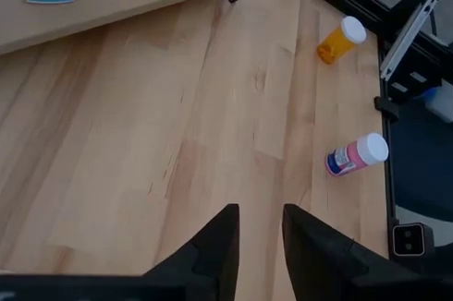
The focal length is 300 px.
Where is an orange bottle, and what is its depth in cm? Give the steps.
Position in the image: (349, 35)
Endpoints: (332, 32), (349, 49)
Size in the image = √((349 − 332)² + (49 − 32)²) = 24 px
Actual size ≈ 3.8 cm
Depth = focal length × actual size / size in the image = 300 × 3.8 / 24 = 47.5 cm
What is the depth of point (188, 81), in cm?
36.6
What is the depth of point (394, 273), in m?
0.06
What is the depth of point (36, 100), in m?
0.28
